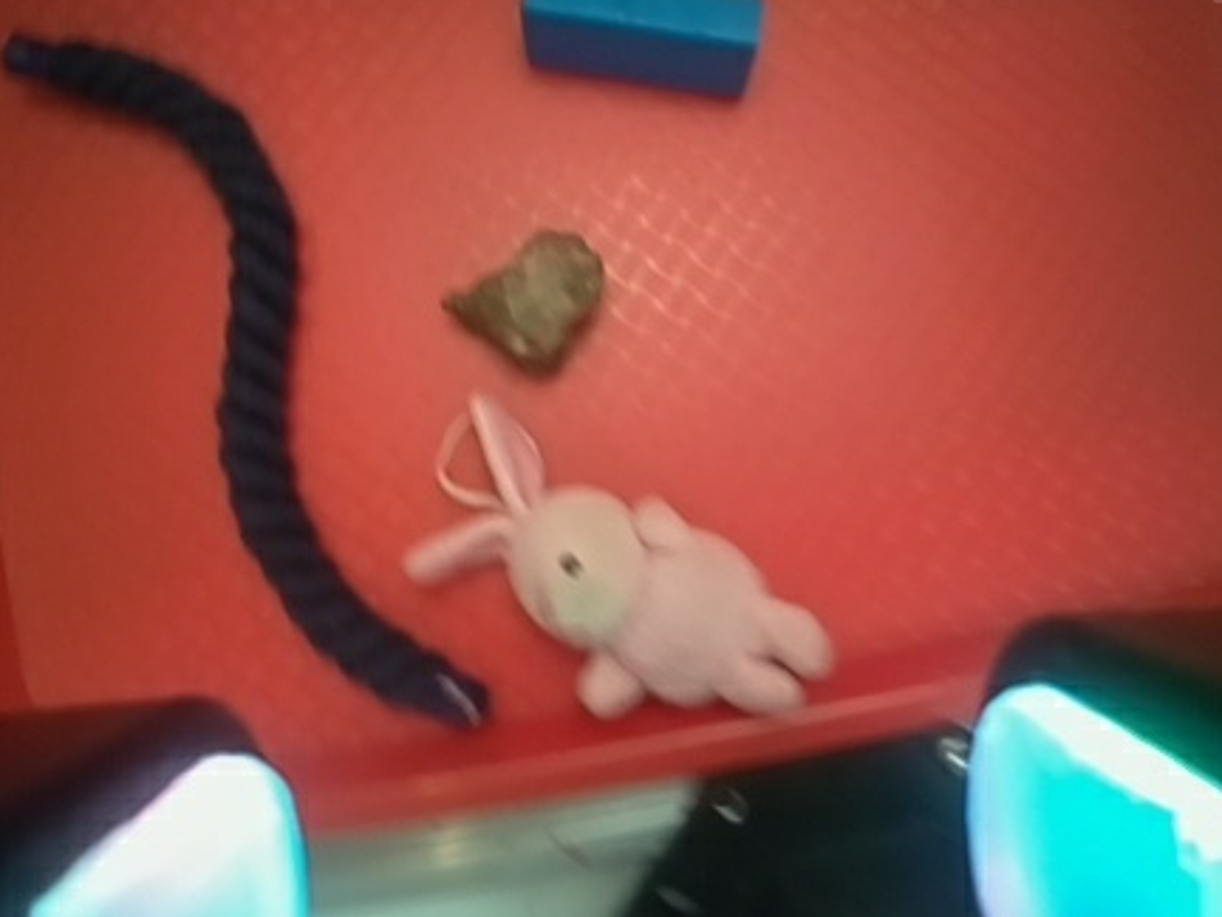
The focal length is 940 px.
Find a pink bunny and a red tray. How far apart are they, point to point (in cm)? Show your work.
Pink bunny: pixel (677, 618), depth ≈ 22.5 cm
Red tray: pixel (997, 321), depth ≈ 26.0 cm
Difference in the image plane ≈ 11.8 cm
Depth difference = 26.0 - 22.5 = 3.5 cm
Straight-line distance = √(difference in the image plane² + depth difference²) = √(11.8² + 3.5²) = 12.3 cm
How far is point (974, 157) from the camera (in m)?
0.262
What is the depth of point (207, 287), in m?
0.250
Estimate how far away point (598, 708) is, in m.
0.232
